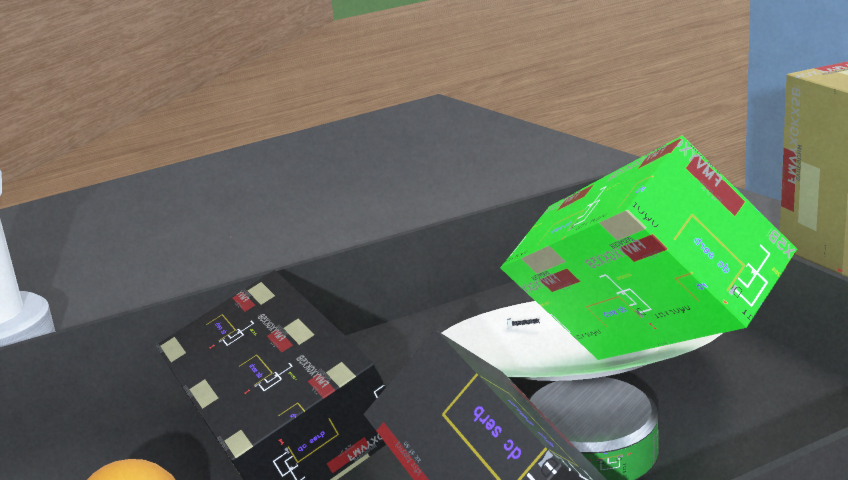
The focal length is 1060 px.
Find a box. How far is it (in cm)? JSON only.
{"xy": [278, 384], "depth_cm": 65.9}
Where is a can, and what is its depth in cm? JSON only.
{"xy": [604, 423], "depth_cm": 64.9}
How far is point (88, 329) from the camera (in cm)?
75.6
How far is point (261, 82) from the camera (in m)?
4.367
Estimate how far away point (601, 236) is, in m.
0.594
